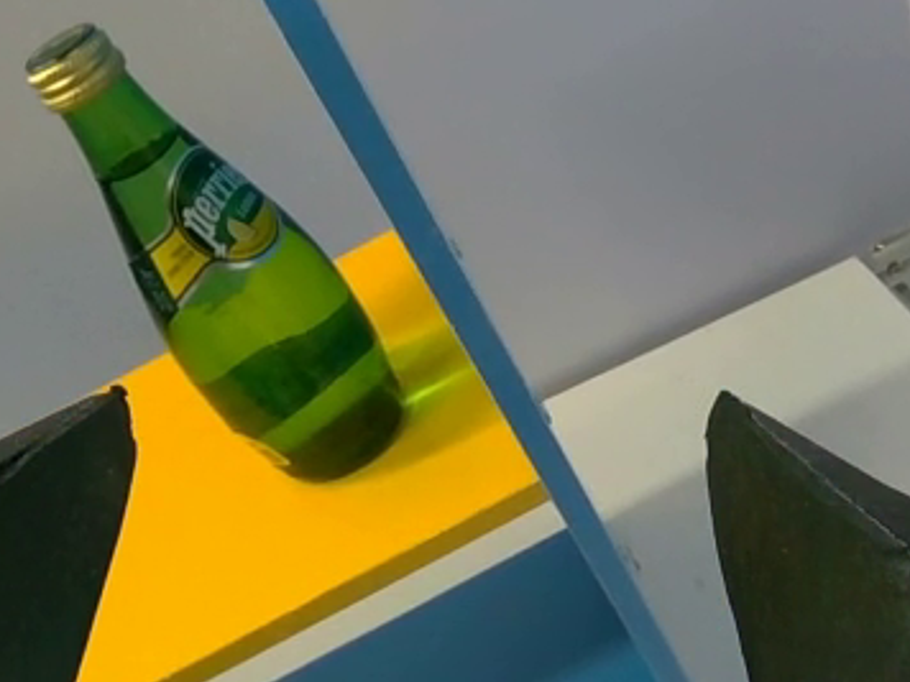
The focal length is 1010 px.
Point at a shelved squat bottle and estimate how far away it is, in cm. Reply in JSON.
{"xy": [262, 323], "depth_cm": 34.8}
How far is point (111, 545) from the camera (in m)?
0.144
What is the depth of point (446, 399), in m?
0.402
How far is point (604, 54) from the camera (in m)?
0.635
